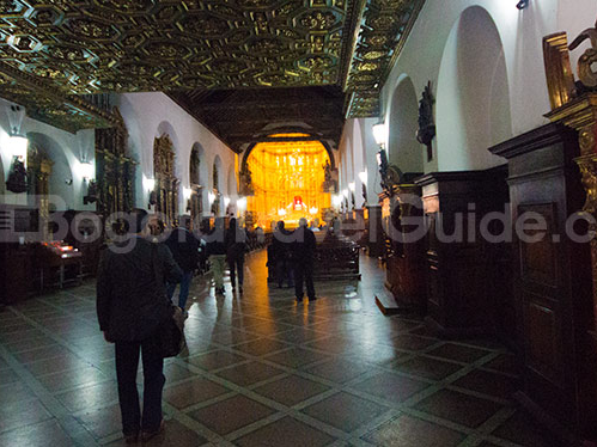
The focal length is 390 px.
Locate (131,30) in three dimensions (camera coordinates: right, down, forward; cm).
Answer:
(-249, -287, 578)

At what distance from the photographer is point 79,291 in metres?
9.58

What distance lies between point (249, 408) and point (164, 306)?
45.2 inches

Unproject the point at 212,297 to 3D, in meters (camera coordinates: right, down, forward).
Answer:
(-1.82, 1.55, 8.23)

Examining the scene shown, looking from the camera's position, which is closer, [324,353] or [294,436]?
[294,436]

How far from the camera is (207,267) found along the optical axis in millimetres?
13215

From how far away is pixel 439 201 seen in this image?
494 centimetres

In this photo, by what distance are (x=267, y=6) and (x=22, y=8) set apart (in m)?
3.19

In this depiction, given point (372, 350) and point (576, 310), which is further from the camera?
point (372, 350)

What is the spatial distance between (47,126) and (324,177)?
74.0ft

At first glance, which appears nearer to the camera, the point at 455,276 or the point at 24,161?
the point at 455,276

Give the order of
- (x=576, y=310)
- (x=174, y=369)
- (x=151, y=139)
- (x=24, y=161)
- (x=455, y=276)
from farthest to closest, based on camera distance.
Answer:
(x=151, y=139) → (x=24, y=161) → (x=455, y=276) → (x=174, y=369) → (x=576, y=310)

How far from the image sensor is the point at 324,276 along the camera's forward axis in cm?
1021

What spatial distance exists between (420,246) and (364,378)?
2.99m

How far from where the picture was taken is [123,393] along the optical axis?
266 centimetres

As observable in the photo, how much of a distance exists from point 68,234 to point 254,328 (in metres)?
7.63

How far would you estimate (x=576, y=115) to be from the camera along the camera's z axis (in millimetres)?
2170

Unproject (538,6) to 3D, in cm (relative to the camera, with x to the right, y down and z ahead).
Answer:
(180, -162, 296)

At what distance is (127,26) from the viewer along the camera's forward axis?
18.6 ft

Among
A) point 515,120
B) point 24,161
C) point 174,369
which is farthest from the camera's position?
point 24,161

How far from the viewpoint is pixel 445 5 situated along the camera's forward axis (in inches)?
189

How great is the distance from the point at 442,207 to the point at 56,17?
226 inches

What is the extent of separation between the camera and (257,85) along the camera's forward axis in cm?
825
